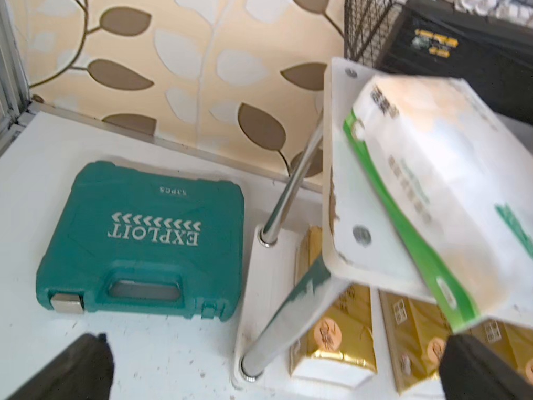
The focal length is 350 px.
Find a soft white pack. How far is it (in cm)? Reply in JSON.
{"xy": [498, 235], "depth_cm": 16.2}
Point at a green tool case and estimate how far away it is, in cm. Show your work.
Pixel: (145, 246)
Edge pixels: (53, 234), (242, 245)
Size in the image = √((242 − 53)² + (245 − 234)²) = 189 px
Actual size ≈ 24.1 cm
Depth = focal length × actual size / size in the image = 350 × 24.1 / 189 = 44.6 cm
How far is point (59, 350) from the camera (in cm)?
41.4
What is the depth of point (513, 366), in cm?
43.6
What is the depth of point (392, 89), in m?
0.216
